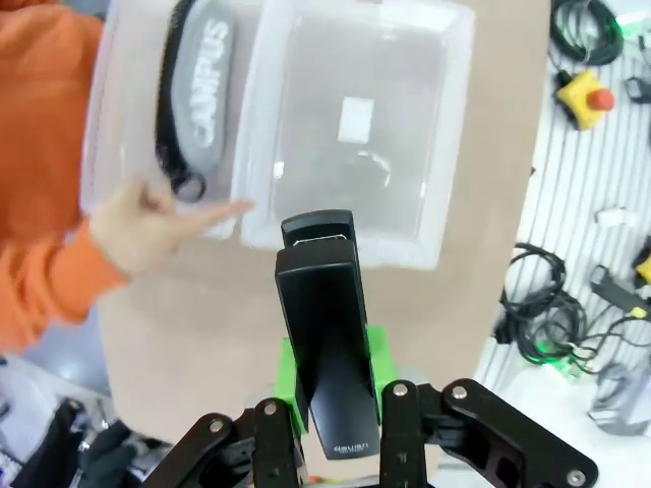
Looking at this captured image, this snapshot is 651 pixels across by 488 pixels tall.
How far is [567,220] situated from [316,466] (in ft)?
2.02

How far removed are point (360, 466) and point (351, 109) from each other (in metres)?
0.56

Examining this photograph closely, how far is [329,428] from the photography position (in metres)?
0.14

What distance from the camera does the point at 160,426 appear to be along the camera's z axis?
568 mm

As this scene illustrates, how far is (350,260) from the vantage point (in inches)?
4.52

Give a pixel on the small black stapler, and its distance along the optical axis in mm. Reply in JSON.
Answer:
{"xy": [323, 337], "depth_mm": 122}

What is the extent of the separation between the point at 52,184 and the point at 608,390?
1.14 m

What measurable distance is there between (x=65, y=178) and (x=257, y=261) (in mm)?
312

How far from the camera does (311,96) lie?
1.363 feet

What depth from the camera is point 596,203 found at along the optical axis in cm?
54.4

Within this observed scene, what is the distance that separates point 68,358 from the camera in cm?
162.8

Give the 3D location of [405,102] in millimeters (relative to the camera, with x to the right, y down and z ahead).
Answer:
(93, -176, 410)

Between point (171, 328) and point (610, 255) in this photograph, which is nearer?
point (171, 328)

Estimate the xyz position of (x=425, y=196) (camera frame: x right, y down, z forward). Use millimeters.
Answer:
(119, -64, 433)

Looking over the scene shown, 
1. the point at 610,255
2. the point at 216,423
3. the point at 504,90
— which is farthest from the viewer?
the point at 610,255

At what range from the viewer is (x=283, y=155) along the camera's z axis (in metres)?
0.44

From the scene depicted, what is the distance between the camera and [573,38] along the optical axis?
459mm

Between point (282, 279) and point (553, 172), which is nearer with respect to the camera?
point (282, 279)
